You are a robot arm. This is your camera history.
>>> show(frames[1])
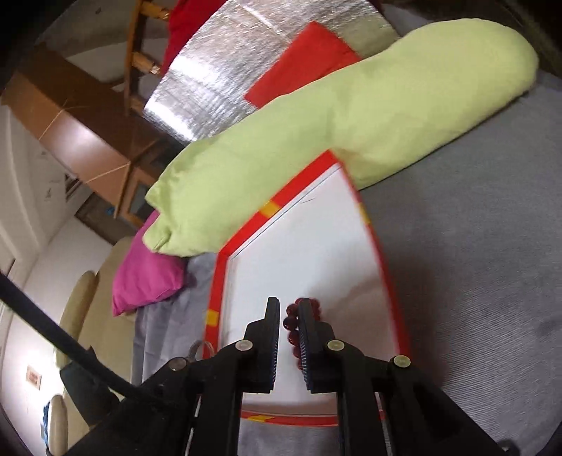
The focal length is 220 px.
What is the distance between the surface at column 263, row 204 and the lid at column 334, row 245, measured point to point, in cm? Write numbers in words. Fourteen centimetres.
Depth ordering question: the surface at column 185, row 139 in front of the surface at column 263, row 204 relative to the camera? No.
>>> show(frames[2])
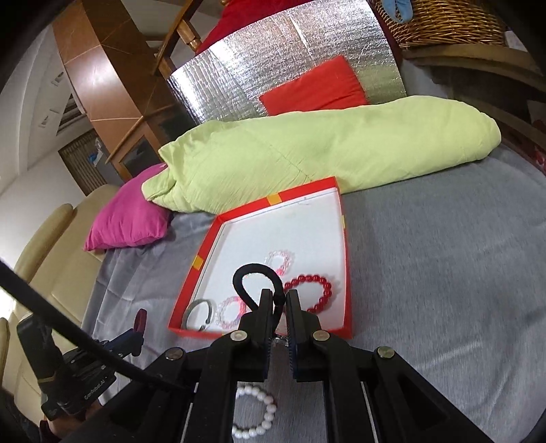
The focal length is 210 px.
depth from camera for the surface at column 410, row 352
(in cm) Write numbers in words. Fourteen centimetres.
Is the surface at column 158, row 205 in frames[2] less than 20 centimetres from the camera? No.
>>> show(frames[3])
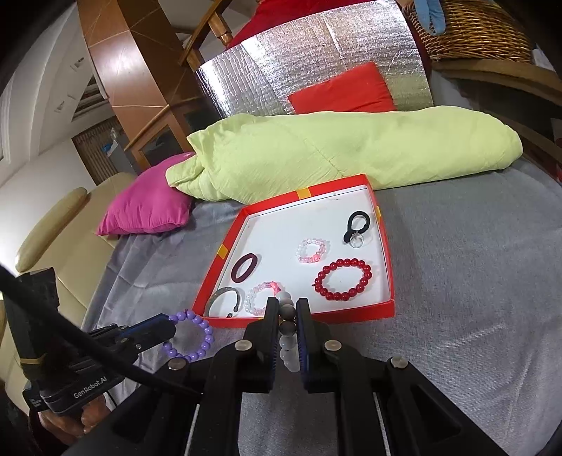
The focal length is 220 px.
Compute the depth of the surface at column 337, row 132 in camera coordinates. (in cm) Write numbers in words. Thirty-five centimetres.
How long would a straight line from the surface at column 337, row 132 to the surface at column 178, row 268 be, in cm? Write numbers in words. Forty-four centimetres.
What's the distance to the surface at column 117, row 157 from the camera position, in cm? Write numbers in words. Three hundred six centimetres.
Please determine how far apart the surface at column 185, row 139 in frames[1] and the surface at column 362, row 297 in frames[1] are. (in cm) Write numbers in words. One hundred one centimetres.
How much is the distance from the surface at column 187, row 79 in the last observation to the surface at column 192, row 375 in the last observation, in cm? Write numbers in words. One hundred twenty-six centimetres.
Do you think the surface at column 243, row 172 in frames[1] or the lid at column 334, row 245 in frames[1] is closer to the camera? The lid at column 334, row 245 in frames[1].
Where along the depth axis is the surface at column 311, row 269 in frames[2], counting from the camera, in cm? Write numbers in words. Twenty-six centimetres.
